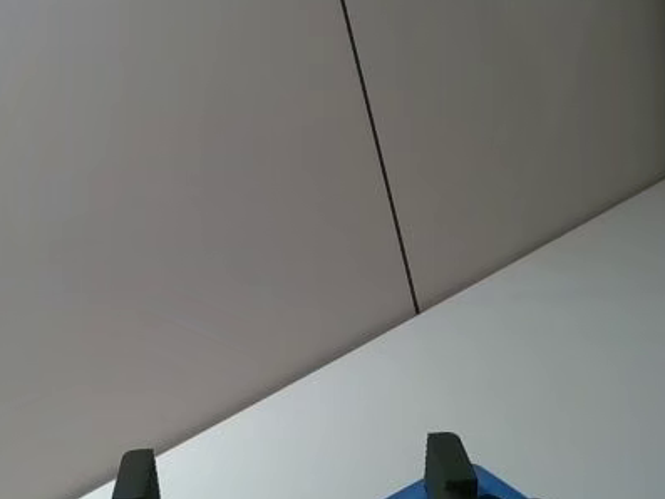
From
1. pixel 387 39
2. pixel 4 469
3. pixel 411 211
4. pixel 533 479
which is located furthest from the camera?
pixel 411 211

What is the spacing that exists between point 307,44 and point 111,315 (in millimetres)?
279

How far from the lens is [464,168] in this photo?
0.679m

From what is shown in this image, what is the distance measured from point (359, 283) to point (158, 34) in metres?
0.289

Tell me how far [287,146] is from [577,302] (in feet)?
0.979

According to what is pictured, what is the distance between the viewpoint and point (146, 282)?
51.5 centimetres

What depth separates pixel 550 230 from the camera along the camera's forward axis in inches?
30.08

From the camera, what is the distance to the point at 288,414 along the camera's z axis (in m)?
0.550

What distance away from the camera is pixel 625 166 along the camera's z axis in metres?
0.809

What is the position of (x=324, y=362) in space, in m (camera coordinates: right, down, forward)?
(-0.009, 0.106, 0.625)

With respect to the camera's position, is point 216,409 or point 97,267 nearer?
point 97,267

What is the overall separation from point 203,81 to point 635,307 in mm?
411

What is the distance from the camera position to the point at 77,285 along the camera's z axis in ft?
1.589

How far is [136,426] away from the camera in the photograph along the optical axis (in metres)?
0.529

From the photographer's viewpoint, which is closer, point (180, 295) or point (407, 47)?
point (180, 295)

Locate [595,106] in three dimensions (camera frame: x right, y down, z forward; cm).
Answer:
(28.8, -15.9, 76.3)

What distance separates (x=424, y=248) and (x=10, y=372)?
396mm

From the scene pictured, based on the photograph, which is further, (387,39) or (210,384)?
(387,39)

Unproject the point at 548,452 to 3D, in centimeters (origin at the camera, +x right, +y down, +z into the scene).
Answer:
(14.0, 13.3, 45.1)

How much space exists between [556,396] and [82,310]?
35.9cm

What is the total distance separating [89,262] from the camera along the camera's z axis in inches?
19.16

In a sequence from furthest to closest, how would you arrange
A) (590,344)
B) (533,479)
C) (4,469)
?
1. (590,344)
2. (4,469)
3. (533,479)

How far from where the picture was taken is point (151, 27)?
487 millimetres
